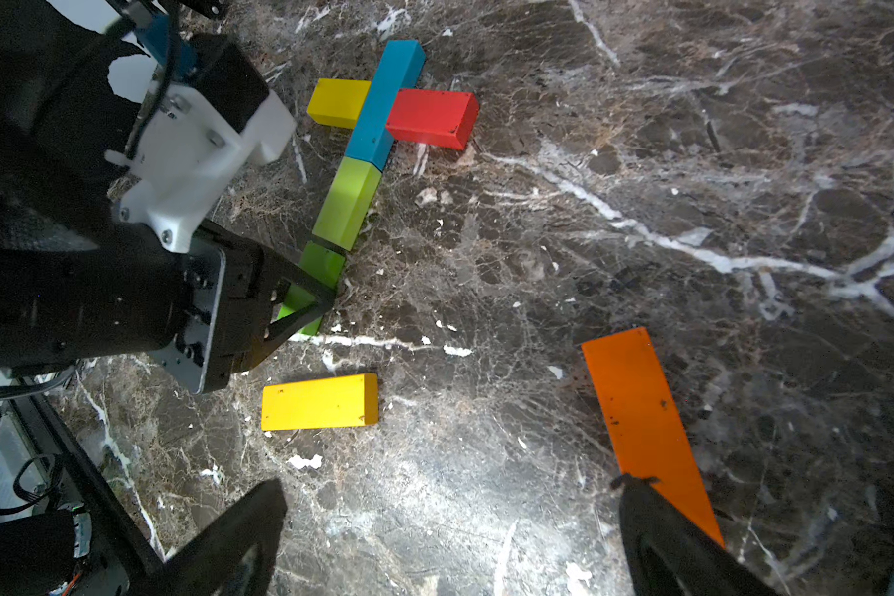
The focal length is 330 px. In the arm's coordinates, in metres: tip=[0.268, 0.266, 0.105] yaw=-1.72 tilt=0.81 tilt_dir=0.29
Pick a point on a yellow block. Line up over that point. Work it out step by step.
Yellow block: at (319, 403)
Where the gripper would land: (520, 452)
Gap right in the image ≈ -0.127 m
Gap up in the image ≈ 0.022 m
Image right, in the arm's axes = (cos(yaw), sin(yaw)) = (cos(-1.72), sin(-1.72)) = (-0.149, -0.989)
Image up, in the arm's axes = (-sin(yaw), cos(yaw)) = (0.989, -0.149)
Move = gap right × image right + gap up × image up = -0.127 × (-0.149, -0.989) + 0.022 × (0.989, -0.149) = (0.041, 0.122) m
New position = tip + move = (0.268, 0.266) + (0.041, 0.122) = (0.309, 0.388) m
Length of the move = √(0.041² + 0.122²) = 0.129 m
Lined up before moving (within 0.02 m)? 0.129 ≥ 0.02, so no
